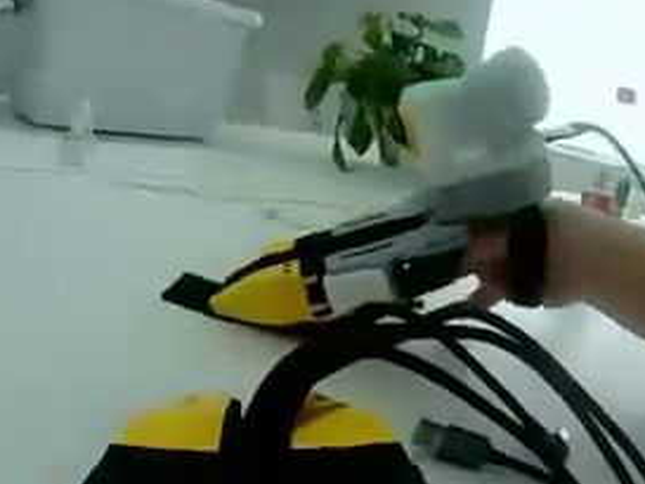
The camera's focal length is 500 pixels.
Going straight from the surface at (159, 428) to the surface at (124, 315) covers 6.6 in.
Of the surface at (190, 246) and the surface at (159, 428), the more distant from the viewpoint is the surface at (190, 246).
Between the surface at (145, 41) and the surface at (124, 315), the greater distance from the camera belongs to the surface at (145, 41).
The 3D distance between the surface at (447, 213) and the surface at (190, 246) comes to 8.1 in.
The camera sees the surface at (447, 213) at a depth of 9.0 in.
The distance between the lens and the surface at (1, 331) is 7.5 in.
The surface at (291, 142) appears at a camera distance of 43.0 in.
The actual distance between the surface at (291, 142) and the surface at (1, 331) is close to 37.1 in.
